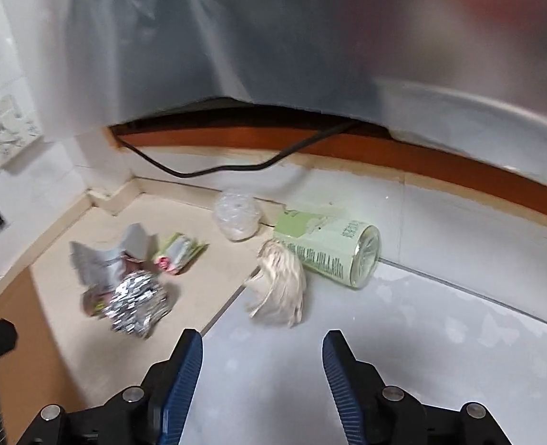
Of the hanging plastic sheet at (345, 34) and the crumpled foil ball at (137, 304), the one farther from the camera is the crumpled foil ball.
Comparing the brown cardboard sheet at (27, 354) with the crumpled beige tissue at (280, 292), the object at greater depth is the brown cardboard sheet.
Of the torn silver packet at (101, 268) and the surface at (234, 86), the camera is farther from the torn silver packet at (101, 268).
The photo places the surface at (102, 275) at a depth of 393 mm.
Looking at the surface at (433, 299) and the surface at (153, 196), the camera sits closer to the surface at (433, 299).
